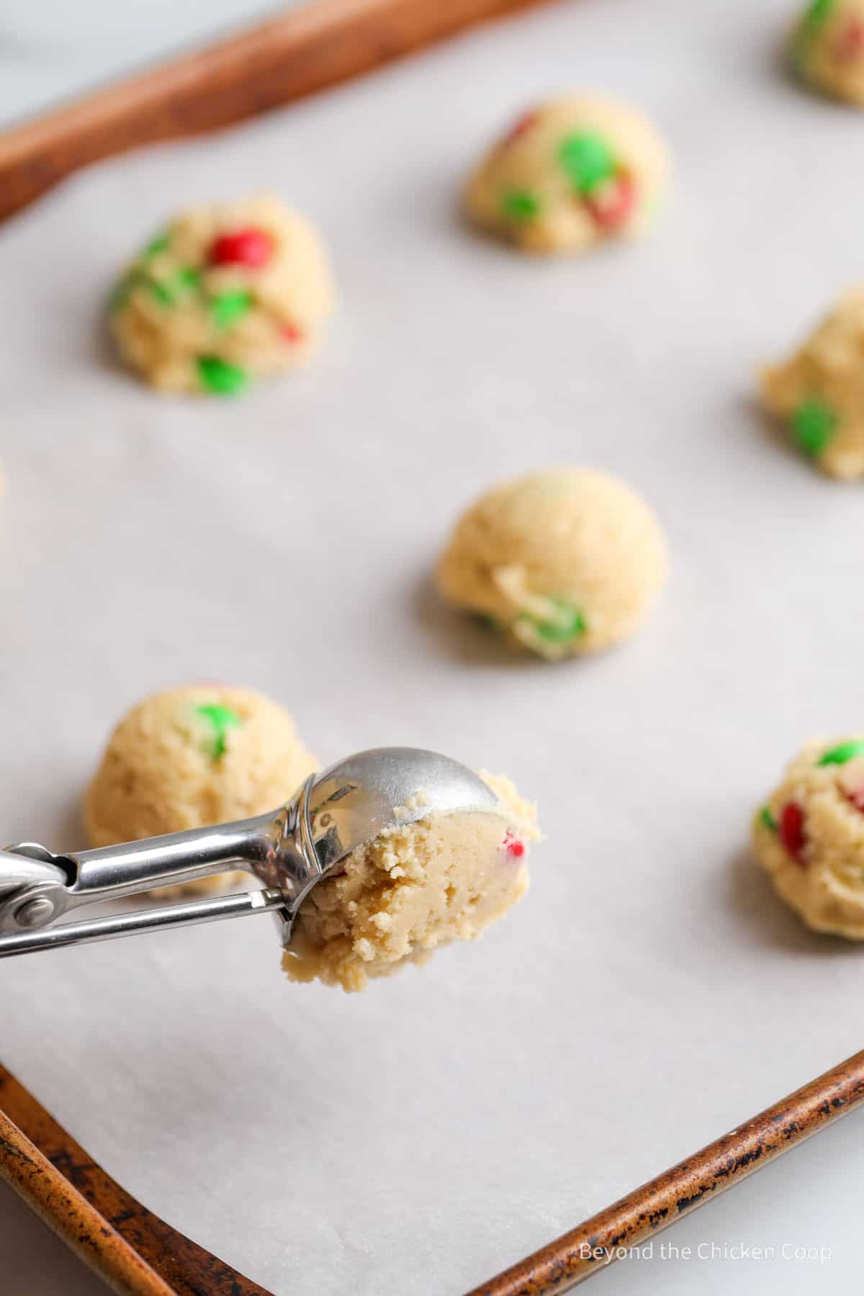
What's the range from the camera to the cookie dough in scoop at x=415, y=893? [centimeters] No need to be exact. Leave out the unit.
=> 35
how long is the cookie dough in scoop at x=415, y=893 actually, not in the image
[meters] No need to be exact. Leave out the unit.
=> 0.05
